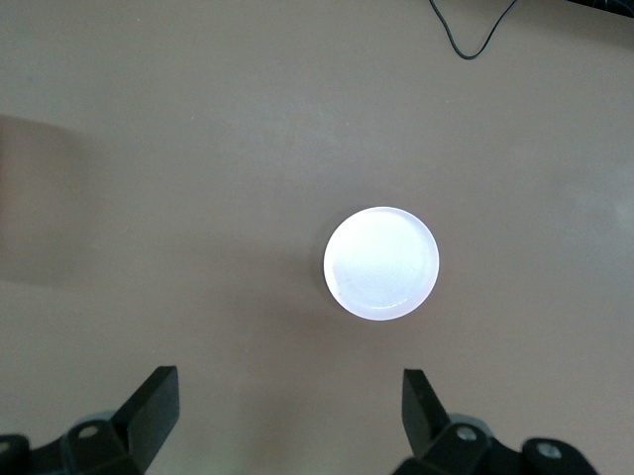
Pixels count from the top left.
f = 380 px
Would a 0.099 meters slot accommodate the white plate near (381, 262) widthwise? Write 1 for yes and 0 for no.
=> 0
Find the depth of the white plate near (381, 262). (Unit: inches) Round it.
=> ~24 inches
